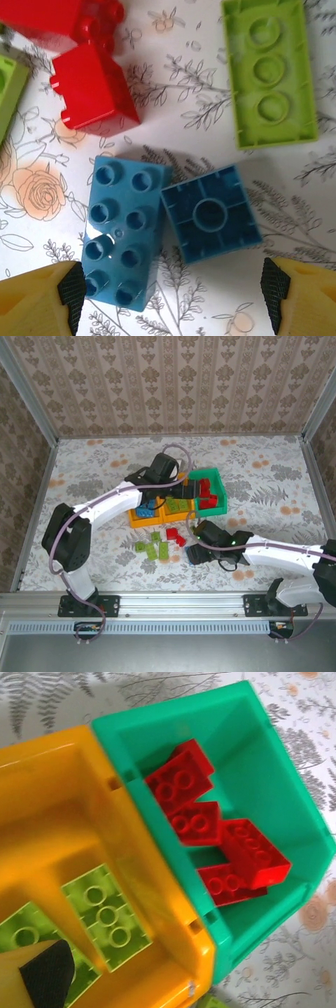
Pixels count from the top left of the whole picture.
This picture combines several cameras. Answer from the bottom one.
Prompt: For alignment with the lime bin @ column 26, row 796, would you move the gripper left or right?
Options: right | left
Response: left

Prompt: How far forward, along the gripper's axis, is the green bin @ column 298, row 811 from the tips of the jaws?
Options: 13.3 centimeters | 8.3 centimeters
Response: 13.3 centimeters

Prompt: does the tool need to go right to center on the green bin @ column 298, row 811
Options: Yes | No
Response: Yes

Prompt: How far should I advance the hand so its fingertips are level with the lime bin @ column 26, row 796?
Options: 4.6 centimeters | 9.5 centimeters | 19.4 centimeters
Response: 9.5 centimeters

